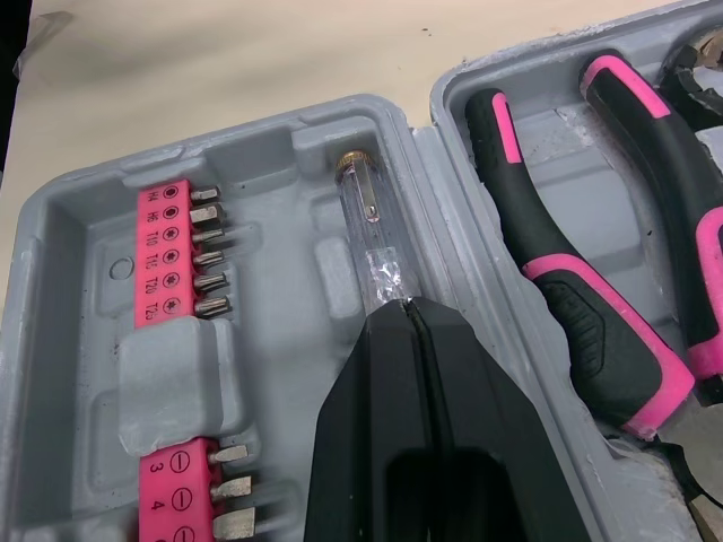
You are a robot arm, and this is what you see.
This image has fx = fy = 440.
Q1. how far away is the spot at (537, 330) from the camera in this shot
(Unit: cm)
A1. About 10.4 centimeters.

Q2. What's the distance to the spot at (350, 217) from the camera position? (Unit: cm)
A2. About 12.8 centimeters.

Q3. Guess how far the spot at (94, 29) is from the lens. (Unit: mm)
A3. About 208 millimeters.

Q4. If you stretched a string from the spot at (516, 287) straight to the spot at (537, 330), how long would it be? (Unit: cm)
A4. About 1.1 centimeters.

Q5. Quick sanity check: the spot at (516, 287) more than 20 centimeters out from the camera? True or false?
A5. False.

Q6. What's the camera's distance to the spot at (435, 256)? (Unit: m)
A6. About 0.114 meters.

